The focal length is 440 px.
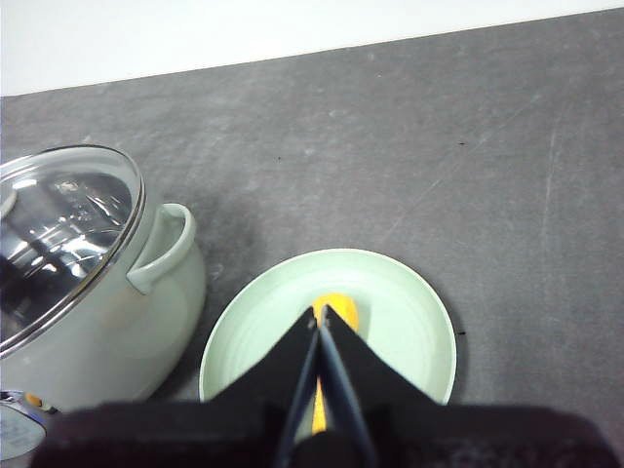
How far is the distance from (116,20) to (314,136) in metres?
0.48

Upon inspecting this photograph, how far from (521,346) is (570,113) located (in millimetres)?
302

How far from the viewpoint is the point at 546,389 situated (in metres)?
0.31

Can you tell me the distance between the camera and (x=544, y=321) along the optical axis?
340 mm

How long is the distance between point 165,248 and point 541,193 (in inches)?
13.71

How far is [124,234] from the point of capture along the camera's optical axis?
1.033 feet

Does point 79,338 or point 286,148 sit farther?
point 286,148

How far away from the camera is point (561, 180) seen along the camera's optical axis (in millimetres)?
432

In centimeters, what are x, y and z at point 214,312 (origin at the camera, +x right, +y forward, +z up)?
(-10.2, 42.3, -7.7)

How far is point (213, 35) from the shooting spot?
0.77m

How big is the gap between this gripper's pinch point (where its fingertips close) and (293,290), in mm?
276

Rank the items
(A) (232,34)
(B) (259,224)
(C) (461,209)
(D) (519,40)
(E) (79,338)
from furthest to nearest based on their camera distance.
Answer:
(A) (232,34) > (D) (519,40) > (B) (259,224) > (C) (461,209) > (E) (79,338)

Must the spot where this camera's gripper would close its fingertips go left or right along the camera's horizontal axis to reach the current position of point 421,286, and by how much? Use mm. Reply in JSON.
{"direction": "right", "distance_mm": 83}

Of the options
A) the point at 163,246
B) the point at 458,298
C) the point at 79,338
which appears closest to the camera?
the point at 79,338

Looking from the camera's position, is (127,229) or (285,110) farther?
(285,110)

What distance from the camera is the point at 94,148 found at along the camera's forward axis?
0.41 meters

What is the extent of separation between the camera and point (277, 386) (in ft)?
0.28

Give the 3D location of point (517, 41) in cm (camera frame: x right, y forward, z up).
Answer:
(28.0, 62.6, 27.1)

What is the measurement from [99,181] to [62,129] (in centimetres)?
46.6

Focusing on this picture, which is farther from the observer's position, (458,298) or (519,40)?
(519,40)

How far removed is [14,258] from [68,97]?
583mm

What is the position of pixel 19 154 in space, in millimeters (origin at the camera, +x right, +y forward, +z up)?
(-518, 759, 135)

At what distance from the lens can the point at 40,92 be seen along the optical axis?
950mm

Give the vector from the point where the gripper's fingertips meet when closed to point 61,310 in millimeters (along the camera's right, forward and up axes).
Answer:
(-160, 141, -23)

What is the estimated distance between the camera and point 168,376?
38.8cm

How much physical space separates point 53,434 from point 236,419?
0.071 feet

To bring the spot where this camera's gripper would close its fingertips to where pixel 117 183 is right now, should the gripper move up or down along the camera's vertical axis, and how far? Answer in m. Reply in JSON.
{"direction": "up", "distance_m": 0.071}
